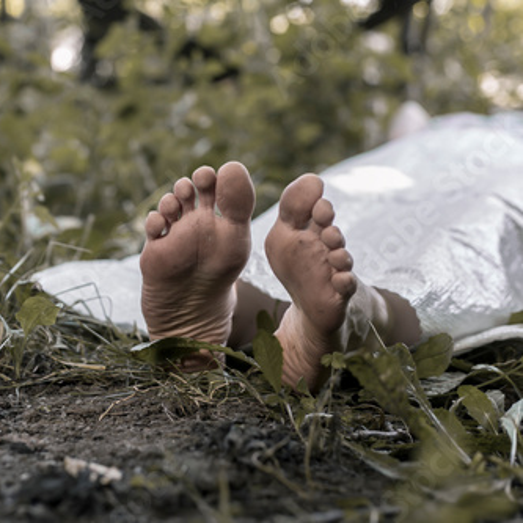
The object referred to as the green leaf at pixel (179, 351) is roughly 13 cm long.
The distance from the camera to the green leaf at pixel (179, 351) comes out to 108 cm.
